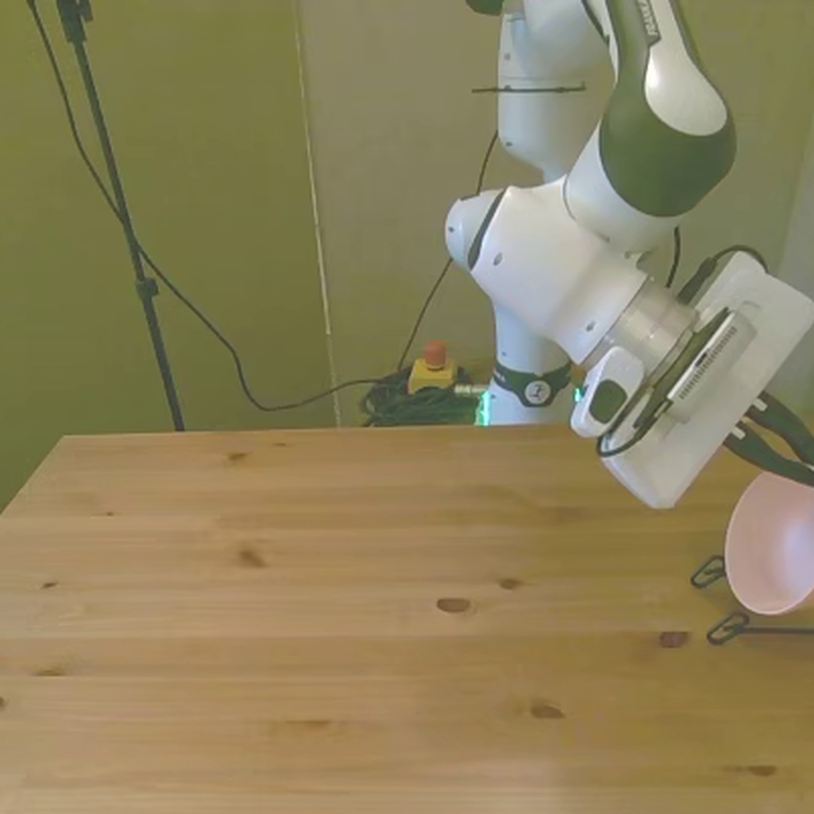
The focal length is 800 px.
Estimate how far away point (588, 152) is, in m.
0.600
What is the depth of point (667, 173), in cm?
55.4
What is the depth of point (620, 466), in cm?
62.0
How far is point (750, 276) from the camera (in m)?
0.611
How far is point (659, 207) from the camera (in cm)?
58.1
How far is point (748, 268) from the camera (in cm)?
61.2
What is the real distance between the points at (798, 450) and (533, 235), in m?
0.264
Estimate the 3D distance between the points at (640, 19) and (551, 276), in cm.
20.0
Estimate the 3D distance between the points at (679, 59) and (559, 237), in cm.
14.8
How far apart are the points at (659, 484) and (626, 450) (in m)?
0.037
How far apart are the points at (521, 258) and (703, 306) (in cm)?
14.7
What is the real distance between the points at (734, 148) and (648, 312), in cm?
12.6
